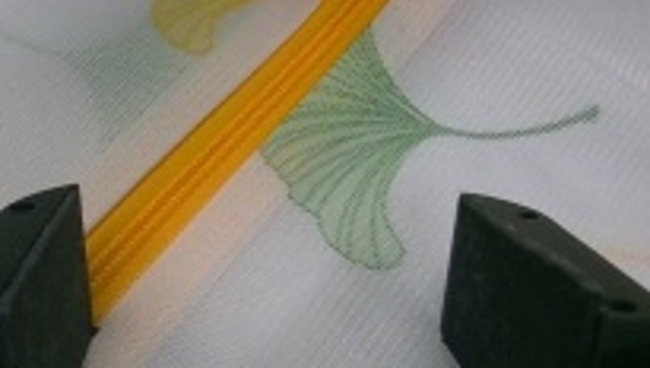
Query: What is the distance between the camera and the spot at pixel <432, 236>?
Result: Approximately 11.7 centimeters
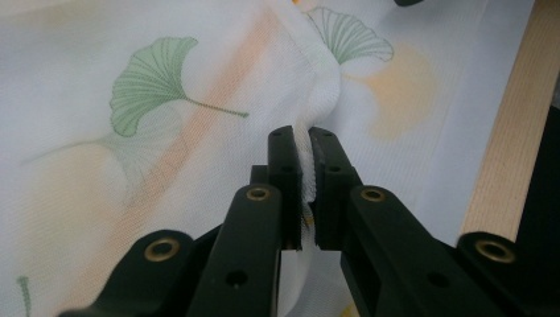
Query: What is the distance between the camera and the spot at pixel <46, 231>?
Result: Approximately 10.5 centimeters
